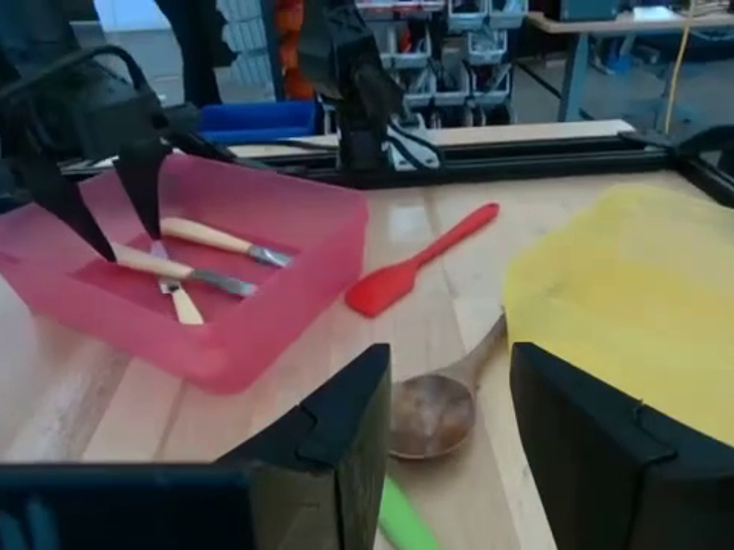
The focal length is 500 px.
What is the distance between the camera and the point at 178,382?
0.34 m

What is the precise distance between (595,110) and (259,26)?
194.9 centimetres

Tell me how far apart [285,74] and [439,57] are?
81.3cm

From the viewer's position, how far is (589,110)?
9.443 ft

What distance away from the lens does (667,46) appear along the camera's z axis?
299.5cm

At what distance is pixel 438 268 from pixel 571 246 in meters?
0.11

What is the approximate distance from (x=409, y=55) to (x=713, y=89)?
7.738 ft

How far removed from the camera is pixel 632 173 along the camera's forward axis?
0.56m

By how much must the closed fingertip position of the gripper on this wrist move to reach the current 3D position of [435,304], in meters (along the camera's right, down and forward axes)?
(0.035, 0.004, 0.276)

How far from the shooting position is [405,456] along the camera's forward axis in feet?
0.84

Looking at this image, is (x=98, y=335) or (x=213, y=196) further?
(x=213, y=196)

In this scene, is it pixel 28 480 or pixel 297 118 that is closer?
pixel 28 480

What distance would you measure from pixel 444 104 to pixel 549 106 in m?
1.42

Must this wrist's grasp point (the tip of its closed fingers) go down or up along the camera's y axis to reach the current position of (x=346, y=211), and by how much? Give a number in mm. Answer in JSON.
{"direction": "up", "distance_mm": 70}

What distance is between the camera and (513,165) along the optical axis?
551 mm

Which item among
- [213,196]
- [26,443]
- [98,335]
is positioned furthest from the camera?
[213,196]

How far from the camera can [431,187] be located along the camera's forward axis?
0.56 meters

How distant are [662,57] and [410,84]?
6.675ft

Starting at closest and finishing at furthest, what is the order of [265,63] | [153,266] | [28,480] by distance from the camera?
[28,480]
[153,266]
[265,63]

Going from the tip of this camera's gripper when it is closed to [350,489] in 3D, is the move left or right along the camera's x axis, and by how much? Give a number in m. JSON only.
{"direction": "left", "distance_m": 0.020}

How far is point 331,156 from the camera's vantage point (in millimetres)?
614

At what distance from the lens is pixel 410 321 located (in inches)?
14.59

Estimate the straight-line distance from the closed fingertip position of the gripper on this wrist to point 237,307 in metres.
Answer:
0.20

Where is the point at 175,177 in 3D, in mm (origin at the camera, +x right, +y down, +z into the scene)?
(-191, -97, 511)

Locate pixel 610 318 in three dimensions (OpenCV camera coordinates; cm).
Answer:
(18.0, 3.2, 35.2)

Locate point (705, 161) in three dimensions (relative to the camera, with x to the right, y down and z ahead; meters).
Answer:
(0.388, -0.131, 0.538)
